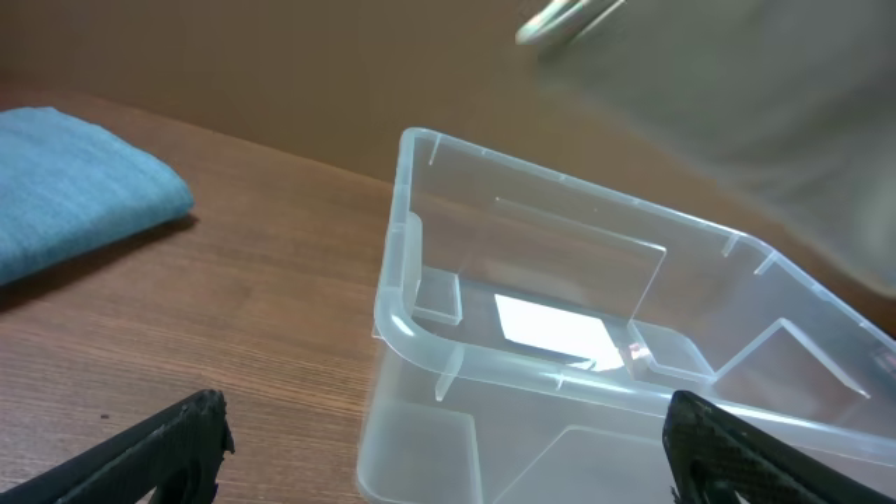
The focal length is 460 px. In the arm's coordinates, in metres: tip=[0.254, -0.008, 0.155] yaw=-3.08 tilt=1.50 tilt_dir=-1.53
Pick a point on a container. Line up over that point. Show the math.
Container: pixel (422, 336)
Where the gripper would land: below the image
Offset right in the image ≈ 0.003 m
Offset up in the image ≈ 0.066 m
Image right, in the arm's axes = (cos(yaw), sin(yaw)) = (cos(-3.08), sin(-3.08)) = (-0.998, -0.062)
Image up, in the arm's axes = (-sin(yaw), cos(yaw)) = (0.062, -0.998)
Move = offset right * image right + offset up * image up = 0.003 * (-0.998, -0.062) + 0.066 * (0.062, -0.998) = (0.001, -0.066) m
Goal = tip + move = (0.254, -0.008) + (0.001, -0.066) = (0.255, -0.074) m
Length of the move = sqrt(0.001^2 + (-0.066)^2) = 0.066 m
Lined up to begin with (within 0.02 m)? 0.066 >= 0.02, so no
